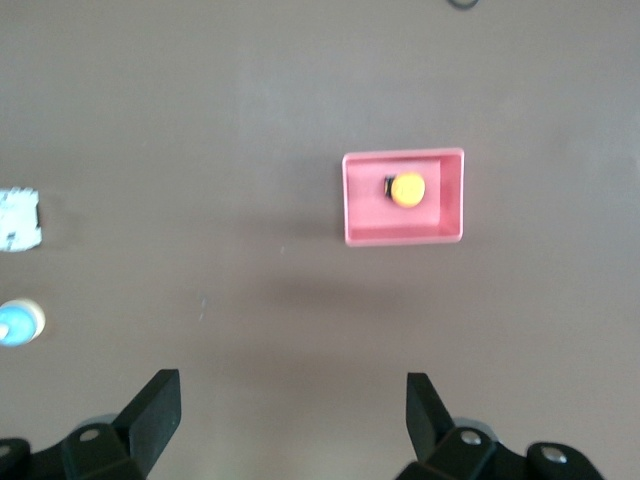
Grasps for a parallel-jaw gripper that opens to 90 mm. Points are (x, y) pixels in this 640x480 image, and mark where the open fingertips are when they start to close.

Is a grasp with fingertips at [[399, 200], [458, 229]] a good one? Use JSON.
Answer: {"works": false, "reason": "finger_hits_object"}

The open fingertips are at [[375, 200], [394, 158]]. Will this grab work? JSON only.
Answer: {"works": false, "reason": "slips"}

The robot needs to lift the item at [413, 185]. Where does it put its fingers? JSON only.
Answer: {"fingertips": [[396, 211], [411, 164]]}

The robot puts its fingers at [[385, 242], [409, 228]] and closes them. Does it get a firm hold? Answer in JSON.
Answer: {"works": false, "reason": "finger_hits_object"}

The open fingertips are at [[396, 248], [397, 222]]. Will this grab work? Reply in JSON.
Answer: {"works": true}

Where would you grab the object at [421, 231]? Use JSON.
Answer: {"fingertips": [[404, 219], [404, 251]]}

